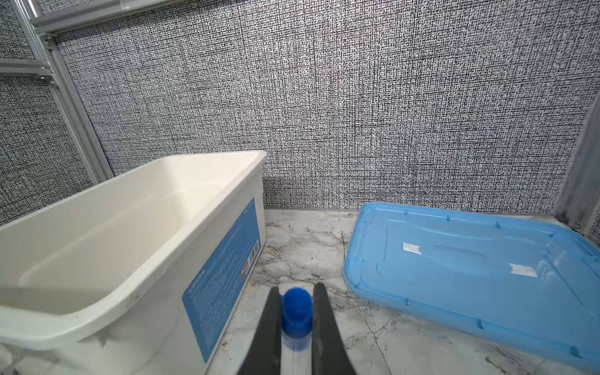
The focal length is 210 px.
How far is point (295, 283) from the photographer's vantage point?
33.2 centimetres

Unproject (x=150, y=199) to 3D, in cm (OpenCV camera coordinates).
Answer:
(-26.3, 3.5, 39.2)

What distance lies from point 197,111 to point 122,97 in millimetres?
233

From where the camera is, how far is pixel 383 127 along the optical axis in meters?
0.47

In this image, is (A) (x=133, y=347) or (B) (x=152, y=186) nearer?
(A) (x=133, y=347)

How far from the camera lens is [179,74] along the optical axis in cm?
52.9

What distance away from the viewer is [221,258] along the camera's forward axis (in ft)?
0.83

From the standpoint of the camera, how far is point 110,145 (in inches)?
26.42

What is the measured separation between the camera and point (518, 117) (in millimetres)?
401

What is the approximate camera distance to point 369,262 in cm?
34.5

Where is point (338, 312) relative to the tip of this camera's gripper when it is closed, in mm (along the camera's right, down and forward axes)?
(66, 118, 190)

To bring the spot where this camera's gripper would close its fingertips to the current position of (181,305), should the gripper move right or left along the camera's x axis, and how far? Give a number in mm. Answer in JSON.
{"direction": "left", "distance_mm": 98}

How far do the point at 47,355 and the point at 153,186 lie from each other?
0.28 m

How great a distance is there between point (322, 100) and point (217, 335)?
43.9 centimetres

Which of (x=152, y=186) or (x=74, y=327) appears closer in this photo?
(x=74, y=327)

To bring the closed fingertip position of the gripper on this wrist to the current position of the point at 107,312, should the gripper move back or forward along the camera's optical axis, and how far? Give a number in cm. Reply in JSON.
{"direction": "forward", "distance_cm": 2.3}

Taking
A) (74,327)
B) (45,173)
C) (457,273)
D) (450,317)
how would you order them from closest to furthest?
1. (74,327)
2. (450,317)
3. (457,273)
4. (45,173)

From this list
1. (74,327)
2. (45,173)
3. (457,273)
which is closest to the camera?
(74,327)

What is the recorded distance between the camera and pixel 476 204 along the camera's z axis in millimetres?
469

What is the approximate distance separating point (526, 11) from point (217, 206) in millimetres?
560

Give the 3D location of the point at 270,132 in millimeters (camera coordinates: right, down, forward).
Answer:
(-52, -113, 532)

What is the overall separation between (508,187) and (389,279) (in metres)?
0.36

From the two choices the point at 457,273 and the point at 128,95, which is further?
the point at 128,95

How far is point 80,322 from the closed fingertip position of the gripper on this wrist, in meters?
0.12

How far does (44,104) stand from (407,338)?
953 millimetres

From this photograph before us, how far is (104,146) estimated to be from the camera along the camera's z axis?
67.7cm

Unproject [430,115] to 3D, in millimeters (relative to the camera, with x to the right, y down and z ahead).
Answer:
(289, -126, 435)
